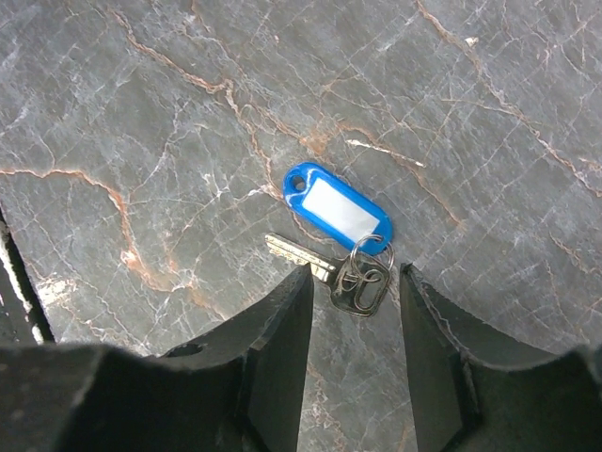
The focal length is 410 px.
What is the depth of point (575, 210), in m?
0.16
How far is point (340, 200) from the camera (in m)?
0.16
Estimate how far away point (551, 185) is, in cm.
16.4
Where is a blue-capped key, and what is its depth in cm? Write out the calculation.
Position in the image: (322, 198)
Edges: (287, 173), (386, 244)
Size in the image = √((386 - 287)² + (244 - 173)²) = 122 px
True size ≈ 5.0 cm
Distance from the camera = focal length × true size / size in the image = 410 × 5.0 / 122 = 16.8 cm
